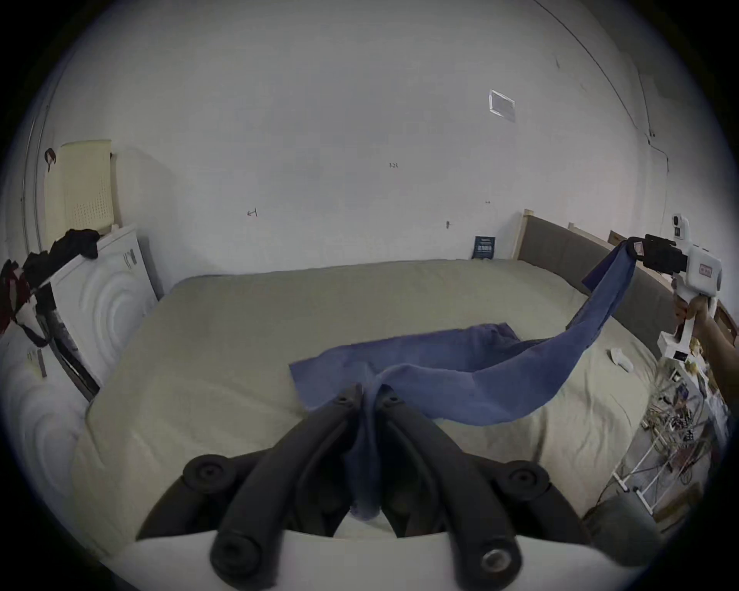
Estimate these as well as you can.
Along the camera's viewing axis, the spot at pixel (314, 361) is 46.7 cm out.
Along the camera's viewing axis, the spot at pixel (244, 147) is 68.8 cm out.
Along the camera's viewing axis, the spot at pixel (484, 236) is 121.4 cm out.
Along the camera's viewing axis, the spot at pixel (350, 306) is 69.5 cm out.
Along the camera's viewing axis, the spot at pixel (493, 221) is 117.3 cm out.
Along the camera's viewing axis, the spot at pixel (291, 212) is 88.8 cm out.
The distance of the spot at pixel (350, 306) from the spot at pixel (484, 236) is about 102.1 cm.
From the lens, the spot at pixel (369, 252) is about 107.6 cm away.
